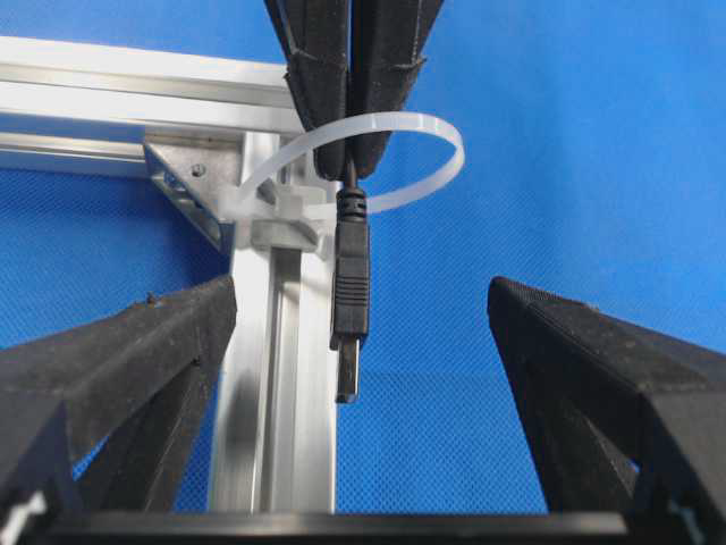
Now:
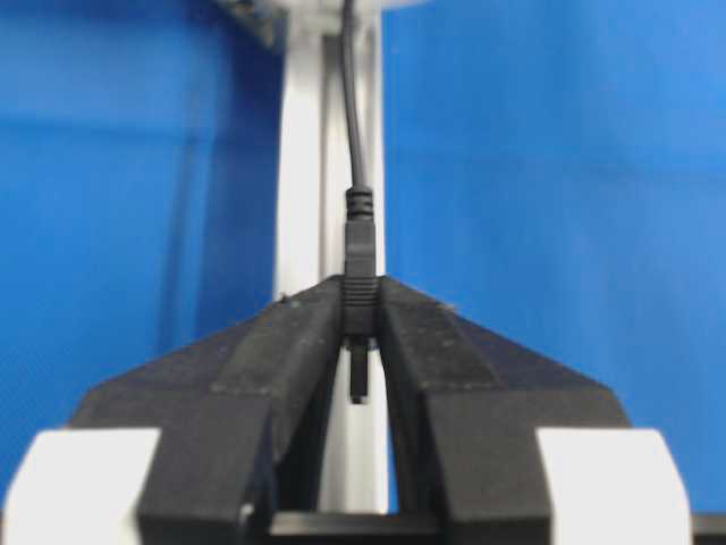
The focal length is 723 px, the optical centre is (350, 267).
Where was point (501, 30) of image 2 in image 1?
[482, 208]
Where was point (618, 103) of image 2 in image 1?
[614, 294]
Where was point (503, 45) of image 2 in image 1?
[484, 227]
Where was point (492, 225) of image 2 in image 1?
[473, 453]
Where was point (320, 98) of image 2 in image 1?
[270, 317]
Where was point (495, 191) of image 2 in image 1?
[475, 409]
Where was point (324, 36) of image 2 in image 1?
[276, 248]
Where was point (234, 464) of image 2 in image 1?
on the gripper
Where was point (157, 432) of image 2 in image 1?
out of view
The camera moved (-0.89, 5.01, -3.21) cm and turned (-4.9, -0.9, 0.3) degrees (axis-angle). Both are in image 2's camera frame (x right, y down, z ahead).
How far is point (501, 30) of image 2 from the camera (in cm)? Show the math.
Same point in image 1: (482, 208)
Lens distortion: small
Without the rotation = (482, 208) rotated by (4.9, 0.9, -0.3) degrees = (495, 144)
Disparity in y = 144 - 30 = 114 px
Pixels from centre = 144 - 267 = -123 px
Depth = (focal length · move down - pixels from centre · move ahead) / disparity = (723 · 5.01 - (-123) · (-3.21)) / 114 = (3622.23 - 394.83) / 114 = 3227.4 / 114 = 28.3 cm
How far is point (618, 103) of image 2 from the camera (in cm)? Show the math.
Same point in image 1: (614, 294)
Lens distortion: small
Without the rotation = (614, 294) rotated by (4.9, 0.9, -0.3) degrees = (627, 231)
Disparity in y = 231 - 103 = 128 px
Pixels from centre = 231 - 267 = -36 px
Depth = (focal length · move down - pixels from centre · move ahead) / disparity = (723 · 5.01 - (-36) · (-3.21)) / 128 = (3622.23 - 115.56) / 128 = 3506.67 / 128 = 27.4 cm
